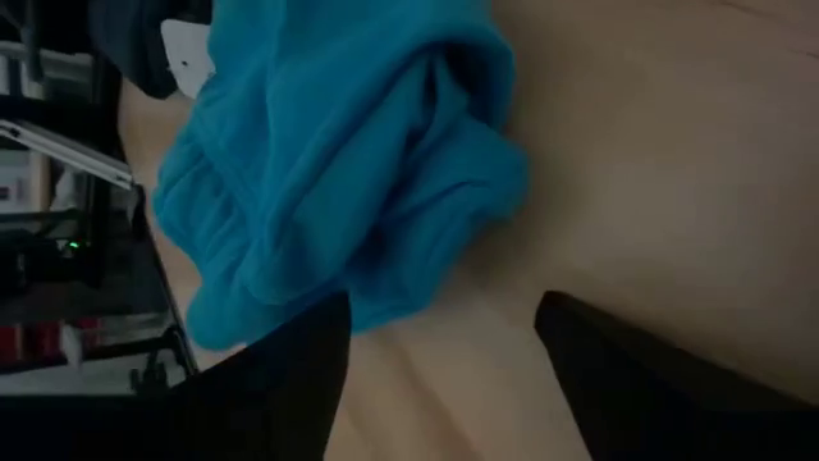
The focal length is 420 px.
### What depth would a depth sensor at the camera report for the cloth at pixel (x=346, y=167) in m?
0.098 m

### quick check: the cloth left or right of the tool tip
left

